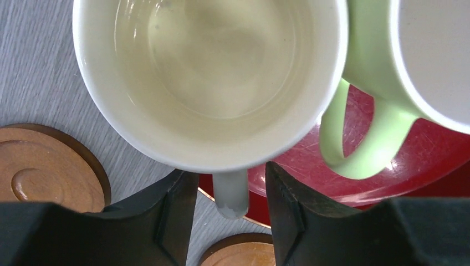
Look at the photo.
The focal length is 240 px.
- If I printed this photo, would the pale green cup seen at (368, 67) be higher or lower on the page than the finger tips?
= higher
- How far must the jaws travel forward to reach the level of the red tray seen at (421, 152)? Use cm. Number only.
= 2.7
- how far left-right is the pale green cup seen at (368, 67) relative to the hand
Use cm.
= right 4.6
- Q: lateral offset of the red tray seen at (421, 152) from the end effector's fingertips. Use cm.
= right 15.1
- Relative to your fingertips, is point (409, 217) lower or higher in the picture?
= lower
